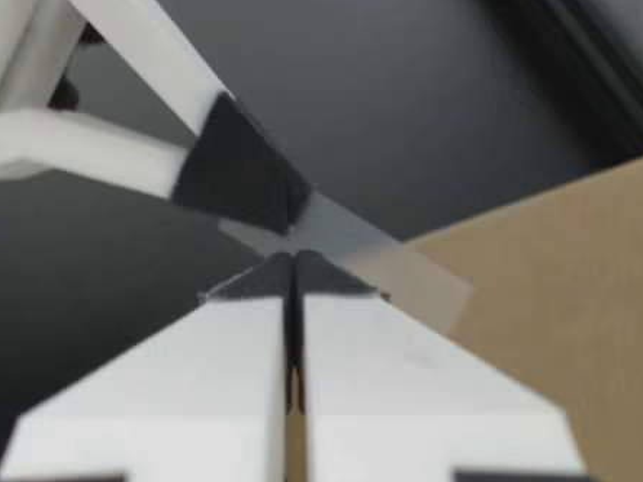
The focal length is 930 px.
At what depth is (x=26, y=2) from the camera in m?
0.190

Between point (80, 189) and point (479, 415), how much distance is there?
0.321m

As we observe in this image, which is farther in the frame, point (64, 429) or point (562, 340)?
point (562, 340)

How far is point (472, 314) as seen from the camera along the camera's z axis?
215 mm

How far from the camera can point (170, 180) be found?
7.48 inches

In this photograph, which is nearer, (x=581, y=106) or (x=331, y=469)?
(x=331, y=469)

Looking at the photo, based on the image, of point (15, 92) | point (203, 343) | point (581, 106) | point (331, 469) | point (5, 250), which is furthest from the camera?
point (581, 106)

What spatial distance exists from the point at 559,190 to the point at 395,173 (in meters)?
0.167

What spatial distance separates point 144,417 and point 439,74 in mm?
373

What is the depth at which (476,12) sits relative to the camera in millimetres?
446

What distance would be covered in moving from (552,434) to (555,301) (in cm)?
15.6

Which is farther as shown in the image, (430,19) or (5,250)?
(430,19)

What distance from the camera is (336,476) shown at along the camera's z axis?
0.201ft

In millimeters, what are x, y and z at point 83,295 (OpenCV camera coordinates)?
(-89, 20, 343)

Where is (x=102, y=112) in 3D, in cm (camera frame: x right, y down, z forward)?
(-9.3, -5.4, 39.0)

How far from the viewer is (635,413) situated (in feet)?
0.682

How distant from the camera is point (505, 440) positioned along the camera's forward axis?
2.54 inches

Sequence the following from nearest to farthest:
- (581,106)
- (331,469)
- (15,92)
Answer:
(331,469) < (15,92) < (581,106)

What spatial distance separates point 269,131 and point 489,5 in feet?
0.429

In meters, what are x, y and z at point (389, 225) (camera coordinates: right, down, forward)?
(0.028, -0.006, 0.378)

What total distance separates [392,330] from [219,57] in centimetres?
34.1

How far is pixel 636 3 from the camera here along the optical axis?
0.396 m

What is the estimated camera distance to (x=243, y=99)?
1.326 feet
